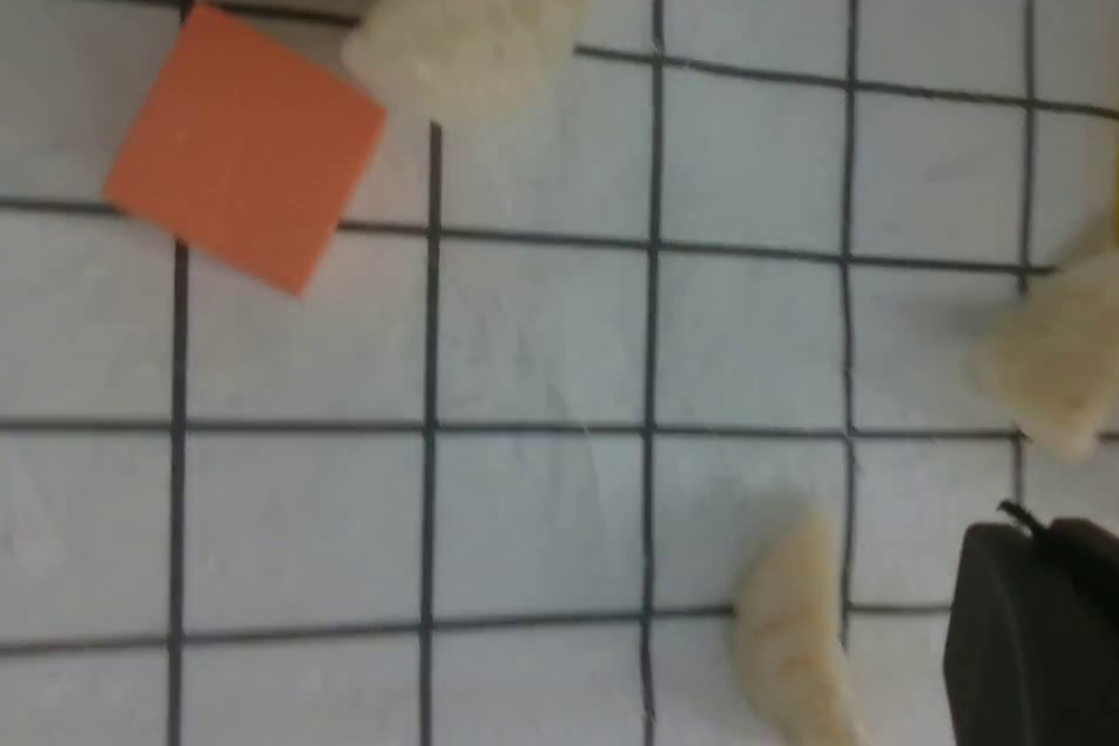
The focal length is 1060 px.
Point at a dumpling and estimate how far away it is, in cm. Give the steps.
Pixel: (784, 638)
Endpoints: (732, 643), (840, 628)
Apparent size = √((840 − 732)² + (643 − 628)²) = 109 px
Real size ≈ 2.5 cm
Depth = focal length × real size / apparent size = 1060 × 2.5 / 109 = 24.3 cm
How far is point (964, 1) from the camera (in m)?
0.263
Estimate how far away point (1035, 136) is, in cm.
26.8
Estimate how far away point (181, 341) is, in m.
0.210
